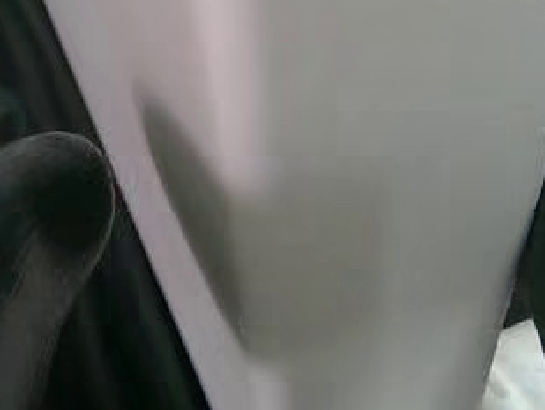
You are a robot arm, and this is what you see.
[request] Figure out whether the surface at column 436, row 366 or the surface at column 353, row 205 is nearer the camera. Tell me briefly.
[reply] Looks like the surface at column 353, row 205.
[request] Is the surface at column 392, row 382 in front of the surface at column 43, row 30, as seen from the camera? True or false?
[reply] True
[request] What is the depth value of the surface at column 16, row 165? No need to be exact. Tell me briefly.
[reply] 3 inches.
[request] Please tell me the depth of the surface at column 380, row 333 as seen from the camera. No need to be exact. Tell me briefly.
[reply] Approximately 4 inches.
[request] How far from the camera would you say the surface at column 286, row 403 is? No need to be exact. Tell me briefly.
[reply] About 4 inches from the camera.
[request] distance the surface at column 286, row 403 and the surface at column 43, row 30
No need to be exact. Tell me briefly.
[reply] Straight line: 10 inches.
[request] Tell me the distance between the surface at column 16, row 165 and the surface at column 392, row 382. No need to be exact. Tell me briefly.
[reply] About 2 inches apart.
